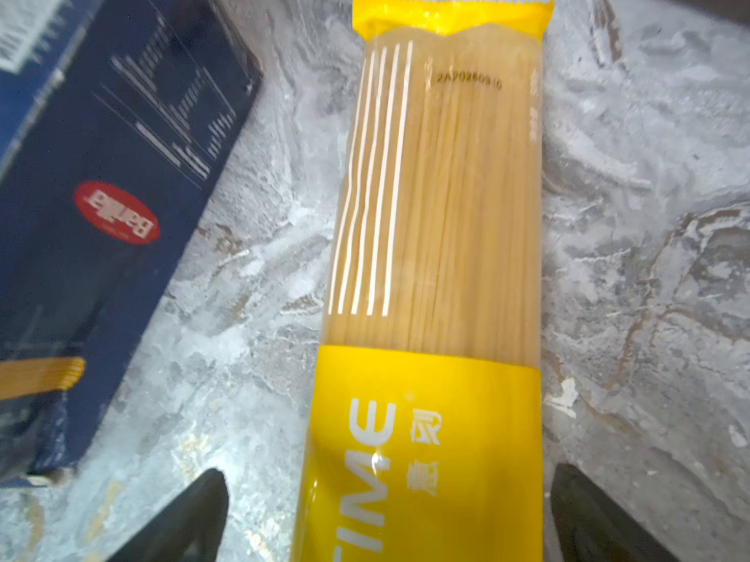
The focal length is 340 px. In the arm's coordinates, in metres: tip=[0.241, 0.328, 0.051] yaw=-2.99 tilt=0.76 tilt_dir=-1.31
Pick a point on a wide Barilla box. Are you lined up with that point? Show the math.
Wide Barilla box: pixel (87, 96)
Spot straight below the gripper: (380, 486)
Offset right in the image ~ -0.086 m
Offset up in the image ~ 0.105 m
Image right, in the arm's axes = (cos(yaw), sin(yaw)) = (cos(-2.99), sin(-2.99)) = (-0.989, -0.151)
Image up, in the arm's axes = (-sin(yaw), cos(yaw)) = (0.151, -0.989)
Move = offset right * image right + offset up * image up = -0.086 * (-0.989, -0.151) + 0.105 * (0.151, -0.989) = (0.101, -0.091) m
New position = tip + move = (0.241, 0.328) + (0.101, -0.091) = (0.342, 0.237) m
Length of the move = sqrt(0.101**2 + (-0.091)**2) = 0.136 m
Lined up (within 0.02 m)? 0.136 >= 0.02, so no
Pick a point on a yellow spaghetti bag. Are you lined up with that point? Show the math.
Yellow spaghetti bag: pixel (420, 504)
Spot straight below the gripper: (380, 486)
Offset right in the image ~ 0.012 m
Offset up in the image ~ -0.004 m
Image right, in the arm's axes = (cos(yaw), sin(yaw)) = (cos(-2.99), sin(-2.99)) = (-0.989, -0.151)
Image up, in the arm's axes = (-sin(yaw), cos(yaw)) = (0.151, -0.989)
Move = offset right * image right + offset up * image up = 0.012 * (-0.989, -0.151) + (-0.004) * (0.151, -0.989) = (-0.012, 0.002) m
New position = tip + move = (0.241, 0.328) + (-0.012, 0.002) = (0.229, 0.330) m
Length of the move = sqrt((-0.012)**2 + 0.002**2) = 0.012 m
Lined up (within 0.02 m)? 0.012 < 0.02, so yes
